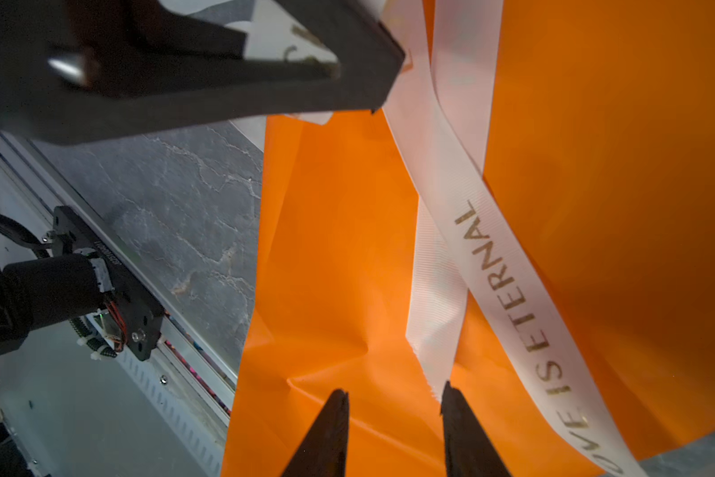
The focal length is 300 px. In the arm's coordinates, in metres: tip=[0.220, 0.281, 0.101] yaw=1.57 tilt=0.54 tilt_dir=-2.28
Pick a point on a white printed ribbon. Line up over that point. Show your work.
White printed ribbon: pixel (493, 263)
Spot straight below the gripper: (435, 338)
Gap right in the image: about 0.024 m
Gap up in the image: about 0.035 m
Image right, in the arm's axes = (cos(yaw), sin(yaw)) = (cos(1.57), sin(1.57)) = (0.001, 1.000)
Image up, in the arm's axes = (-sin(yaw), cos(yaw)) = (-1.000, 0.001)
Move = gap right * image right + gap up * image up = 0.024 * (0.001, 1.000) + 0.035 * (-1.000, 0.001) = (-0.035, 0.024) m
Target = tip + move = (0.220, 0.281) + (-0.035, 0.024) = (0.185, 0.305) m
Length of the move = sqrt((-0.035)^2 + 0.024^2) = 0.042 m
Lined up before the move (within 0.02 m)? 0.042 >= 0.02, so no
